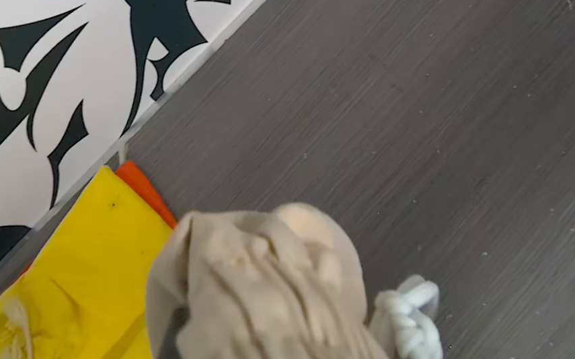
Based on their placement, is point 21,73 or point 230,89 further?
point 230,89

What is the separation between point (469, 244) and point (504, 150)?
9.4cm

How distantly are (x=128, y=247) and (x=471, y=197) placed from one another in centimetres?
36.6

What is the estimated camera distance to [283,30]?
2.019 feet

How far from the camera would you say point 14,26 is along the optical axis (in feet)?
1.50

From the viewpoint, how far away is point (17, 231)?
0.65 metres

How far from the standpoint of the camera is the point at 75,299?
0.51 metres

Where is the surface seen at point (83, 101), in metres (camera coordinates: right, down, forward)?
(-0.285, -0.099, 0.588)

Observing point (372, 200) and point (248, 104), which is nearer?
point (372, 200)

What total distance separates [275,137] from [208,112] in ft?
0.35

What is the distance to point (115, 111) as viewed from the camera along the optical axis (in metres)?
0.64

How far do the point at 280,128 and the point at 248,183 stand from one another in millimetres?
75

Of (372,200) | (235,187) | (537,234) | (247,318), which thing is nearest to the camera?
(247,318)

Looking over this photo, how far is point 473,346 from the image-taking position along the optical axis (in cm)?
45.3

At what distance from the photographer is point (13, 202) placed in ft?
2.00

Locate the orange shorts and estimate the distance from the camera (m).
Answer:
[144,183], 0.580 m

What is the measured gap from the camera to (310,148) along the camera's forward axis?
550 millimetres

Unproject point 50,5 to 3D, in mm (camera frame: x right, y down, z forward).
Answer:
(-281, -191, 473)
